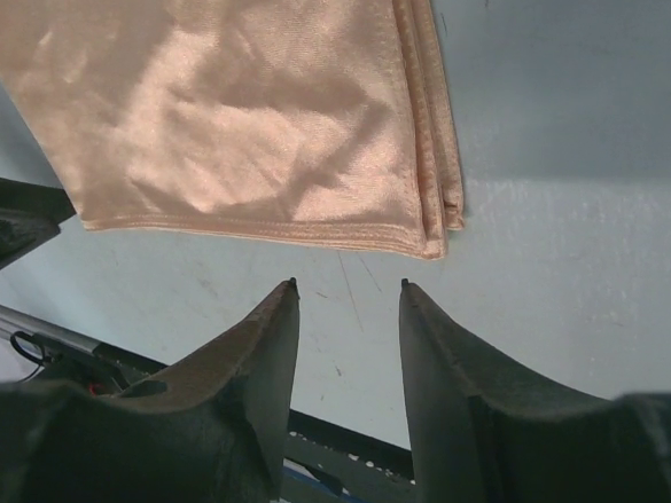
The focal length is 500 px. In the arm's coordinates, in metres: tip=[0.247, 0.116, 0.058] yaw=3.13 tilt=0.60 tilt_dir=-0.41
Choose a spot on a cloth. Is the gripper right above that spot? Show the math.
Cloth: at (225, 84)
Spot straight below the gripper: (412, 217)
Error right in the picture ≈ -0.083 m
Error up in the picture ≈ 0.032 m
Picture right, in the arm's axes = (cos(yaw), sin(yaw)) = (cos(3.13), sin(3.13)) = (-1.000, 0.012)
Picture up, in the arm's axes = (-sin(yaw), cos(yaw)) = (-0.012, -1.000)
Move = error right × picture right + error up × picture up = -0.083 × (-1.000, 0.012) + 0.032 × (-0.012, -1.000) = (0.083, -0.033) m
Goal = tip + move = (0.247, 0.116) + (0.083, -0.033) = (0.330, 0.083) m
Length of the move = √(0.083² + (-0.033)²) = 0.089 m
Lined up (within 0.02 m)? 0.089 ≥ 0.02, so no
